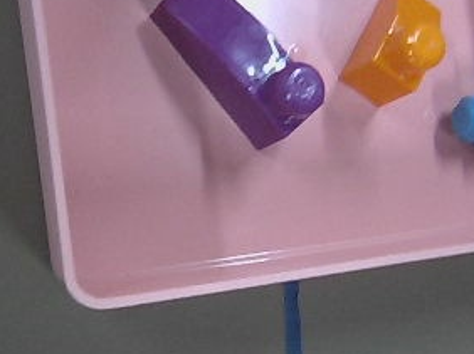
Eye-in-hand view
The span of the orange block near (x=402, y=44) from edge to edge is 6.3 cm.
